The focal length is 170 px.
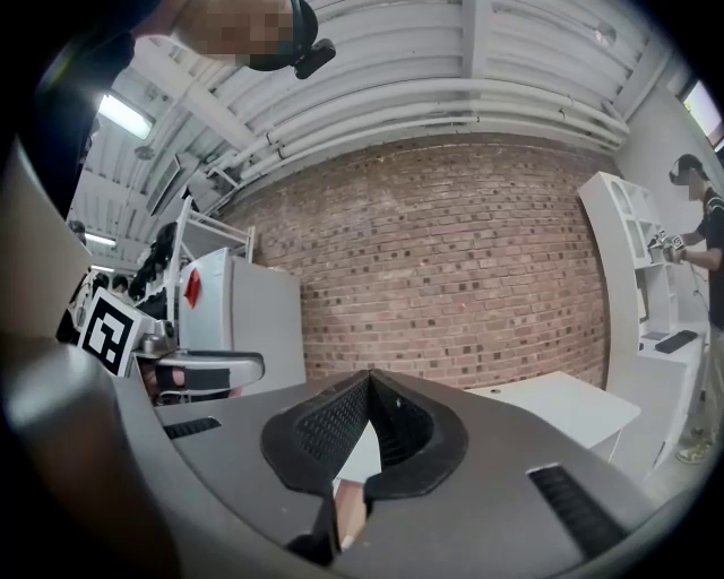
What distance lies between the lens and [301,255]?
1184 mm

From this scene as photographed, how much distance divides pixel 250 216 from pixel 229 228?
0.462m

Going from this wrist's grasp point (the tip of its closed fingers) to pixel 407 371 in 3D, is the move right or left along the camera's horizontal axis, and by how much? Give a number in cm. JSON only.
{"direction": "right", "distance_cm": 22.6}

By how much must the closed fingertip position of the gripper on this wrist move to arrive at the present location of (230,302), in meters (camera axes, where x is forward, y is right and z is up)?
(0.470, -0.553, -0.001)

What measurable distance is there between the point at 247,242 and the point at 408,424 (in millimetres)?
1650

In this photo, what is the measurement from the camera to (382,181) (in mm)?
1086

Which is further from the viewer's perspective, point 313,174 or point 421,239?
point 313,174

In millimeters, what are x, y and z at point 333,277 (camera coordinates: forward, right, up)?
(1093, -235, 75)

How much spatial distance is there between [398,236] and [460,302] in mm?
527

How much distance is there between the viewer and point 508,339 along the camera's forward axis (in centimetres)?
78.0

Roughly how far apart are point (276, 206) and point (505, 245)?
1775 mm

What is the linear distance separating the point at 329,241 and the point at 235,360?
1087 millimetres

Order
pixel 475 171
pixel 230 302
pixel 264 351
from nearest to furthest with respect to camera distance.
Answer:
pixel 230 302, pixel 264 351, pixel 475 171

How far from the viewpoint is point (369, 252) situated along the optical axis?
104.6 cm

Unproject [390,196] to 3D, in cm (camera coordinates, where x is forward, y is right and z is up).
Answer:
(105.6, 14.3, 62.2)

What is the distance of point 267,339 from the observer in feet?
2.485

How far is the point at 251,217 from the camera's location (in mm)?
1426

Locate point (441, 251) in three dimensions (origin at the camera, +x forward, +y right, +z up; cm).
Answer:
(93.3, 41.8, 21.7)

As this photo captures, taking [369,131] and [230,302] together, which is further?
[369,131]

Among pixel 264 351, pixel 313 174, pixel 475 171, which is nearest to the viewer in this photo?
pixel 264 351

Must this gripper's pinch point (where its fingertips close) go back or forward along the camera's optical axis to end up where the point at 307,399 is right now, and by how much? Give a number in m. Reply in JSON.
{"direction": "back", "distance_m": 0.038}

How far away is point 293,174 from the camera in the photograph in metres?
1.345

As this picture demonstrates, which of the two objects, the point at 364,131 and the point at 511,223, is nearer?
the point at 511,223

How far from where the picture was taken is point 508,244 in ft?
2.726

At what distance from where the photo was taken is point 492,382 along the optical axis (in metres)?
0.771

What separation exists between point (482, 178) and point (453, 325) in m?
0.991

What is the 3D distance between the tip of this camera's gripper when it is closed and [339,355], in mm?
1001
